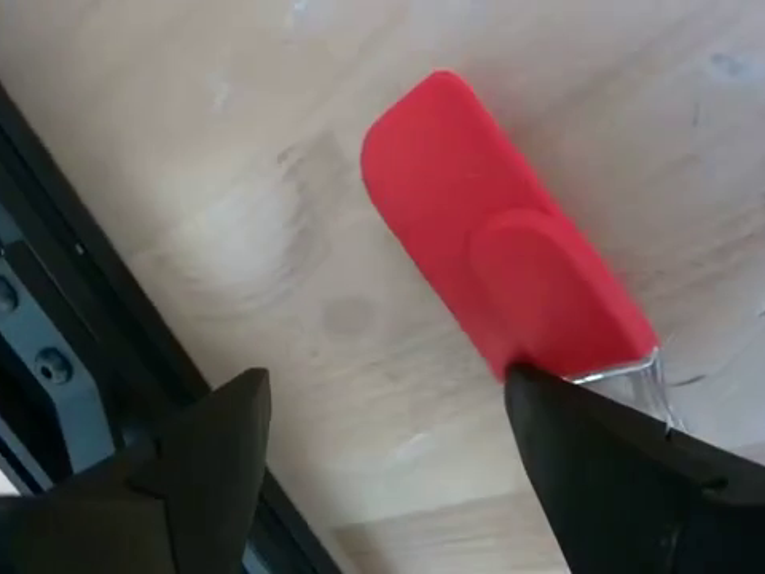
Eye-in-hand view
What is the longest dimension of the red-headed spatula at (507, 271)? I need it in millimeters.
Best guess, 66mm.
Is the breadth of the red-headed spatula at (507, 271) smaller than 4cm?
Yes
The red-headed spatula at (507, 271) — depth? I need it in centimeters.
9.7cm from the camera.
